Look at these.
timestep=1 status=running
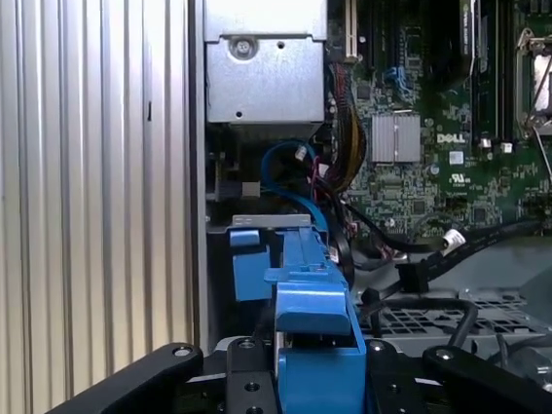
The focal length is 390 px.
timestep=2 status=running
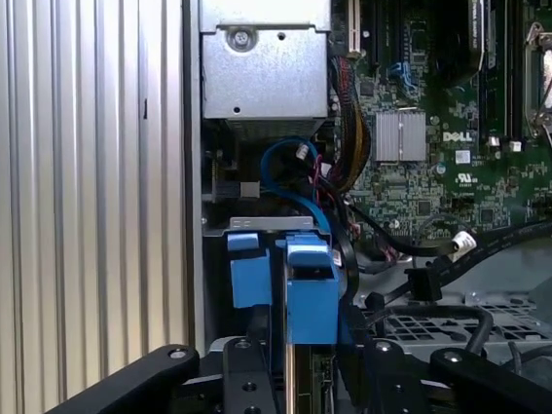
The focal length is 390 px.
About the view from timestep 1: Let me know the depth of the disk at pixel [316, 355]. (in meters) 0.106 meters
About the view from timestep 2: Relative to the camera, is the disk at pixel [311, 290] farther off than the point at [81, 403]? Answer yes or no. Yes
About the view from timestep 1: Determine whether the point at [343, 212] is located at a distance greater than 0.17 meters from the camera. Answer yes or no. Yes
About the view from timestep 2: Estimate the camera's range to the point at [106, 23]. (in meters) 0.347 meters
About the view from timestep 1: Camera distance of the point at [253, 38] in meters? 0.202 meters
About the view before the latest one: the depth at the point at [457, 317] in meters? 0.321 meters
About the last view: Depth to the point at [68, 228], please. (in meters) 0.351 meters
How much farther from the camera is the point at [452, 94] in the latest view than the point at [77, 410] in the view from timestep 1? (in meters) 0.255 meters
